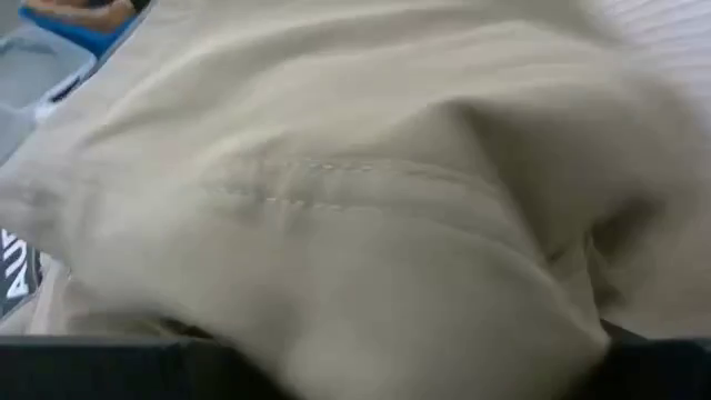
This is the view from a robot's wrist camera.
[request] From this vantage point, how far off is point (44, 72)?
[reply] The estimated depth of point (44, 72) from the camera is 1560mm.
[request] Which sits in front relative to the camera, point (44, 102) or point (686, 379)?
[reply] Between point (44, 102) and point (686, 379), the one more in the foreground is point (686, 379).
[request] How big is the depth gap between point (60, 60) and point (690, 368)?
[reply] The additional distance from the camera to point (60, 60), beyond point (690, 368), is 1546mm.
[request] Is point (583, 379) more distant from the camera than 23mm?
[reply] yes
